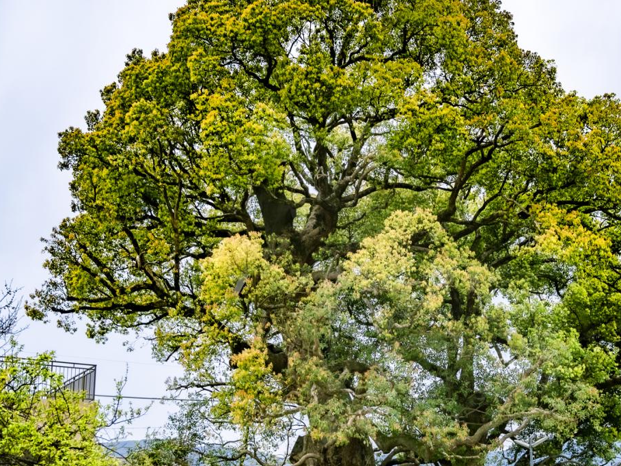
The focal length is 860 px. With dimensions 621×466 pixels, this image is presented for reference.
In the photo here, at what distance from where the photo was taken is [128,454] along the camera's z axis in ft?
79.3

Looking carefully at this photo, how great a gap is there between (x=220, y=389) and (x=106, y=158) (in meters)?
7.30

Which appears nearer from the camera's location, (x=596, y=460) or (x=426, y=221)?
(x=426, y=221)

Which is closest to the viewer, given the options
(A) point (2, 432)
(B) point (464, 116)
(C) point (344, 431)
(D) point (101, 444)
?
(A) point (2, 432)

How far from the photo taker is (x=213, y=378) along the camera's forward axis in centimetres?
2404

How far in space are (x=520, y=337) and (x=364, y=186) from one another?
348 inches

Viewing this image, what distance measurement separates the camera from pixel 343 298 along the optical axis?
78.7ft

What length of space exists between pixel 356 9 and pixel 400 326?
364 inches

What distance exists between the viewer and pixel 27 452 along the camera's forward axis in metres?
14.8

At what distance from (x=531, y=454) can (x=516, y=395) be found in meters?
4.87

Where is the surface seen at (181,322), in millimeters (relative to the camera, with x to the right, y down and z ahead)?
(-3861, 2715, 26545)

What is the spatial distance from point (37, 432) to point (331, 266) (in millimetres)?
13833

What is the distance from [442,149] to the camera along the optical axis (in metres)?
25.1

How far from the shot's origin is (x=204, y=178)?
24.4m

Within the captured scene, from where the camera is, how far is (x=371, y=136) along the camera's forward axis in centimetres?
2680

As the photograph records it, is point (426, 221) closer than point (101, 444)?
No

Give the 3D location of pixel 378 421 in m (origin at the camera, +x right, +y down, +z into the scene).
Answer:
(1.76, 4.87, 22.17)

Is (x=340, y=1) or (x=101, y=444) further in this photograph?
(x=340, y=1)

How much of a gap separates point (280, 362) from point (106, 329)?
6600mm

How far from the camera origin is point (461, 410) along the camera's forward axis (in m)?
24.5

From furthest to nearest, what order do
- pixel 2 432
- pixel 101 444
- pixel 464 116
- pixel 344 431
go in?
1. pixel 464 116
2. pixel 344 431
3. pixel 101 444
4. pixel 2 432

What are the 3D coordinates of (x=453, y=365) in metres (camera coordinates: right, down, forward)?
(4.30, 3.99, 25.58)

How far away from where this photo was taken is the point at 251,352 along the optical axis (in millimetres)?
22218
